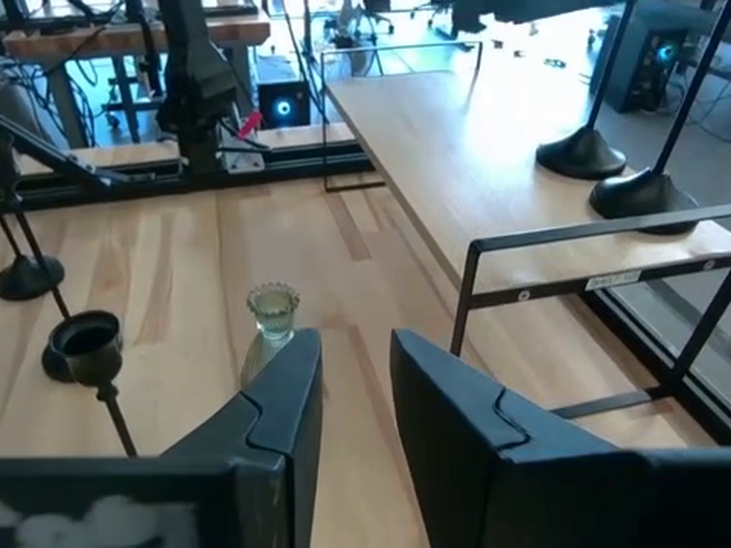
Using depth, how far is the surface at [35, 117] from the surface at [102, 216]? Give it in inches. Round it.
Around 45 inches.
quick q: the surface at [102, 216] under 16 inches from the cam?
No.
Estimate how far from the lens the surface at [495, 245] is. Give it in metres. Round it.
Around 0.28 metres.
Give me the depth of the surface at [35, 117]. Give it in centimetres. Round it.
Around 143 centimetres.
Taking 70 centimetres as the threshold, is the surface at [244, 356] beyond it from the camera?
No.
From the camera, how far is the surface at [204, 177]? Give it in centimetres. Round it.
Around 66 centimetres.
